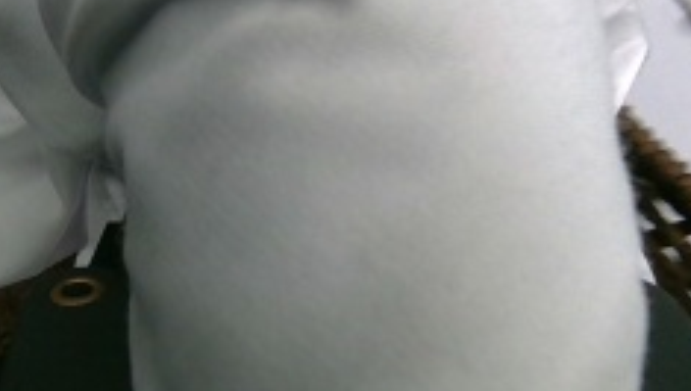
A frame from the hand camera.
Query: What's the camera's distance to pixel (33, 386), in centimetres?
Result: Around 6.4 cm.
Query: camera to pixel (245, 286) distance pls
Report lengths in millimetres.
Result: Around 63 mm.
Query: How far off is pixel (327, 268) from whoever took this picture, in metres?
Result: Around 0.061 m.
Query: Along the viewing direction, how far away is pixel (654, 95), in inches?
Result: Around 13.7 in.
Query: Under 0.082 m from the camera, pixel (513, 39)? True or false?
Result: True.
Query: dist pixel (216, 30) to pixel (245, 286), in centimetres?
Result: Around 2.7 cm.
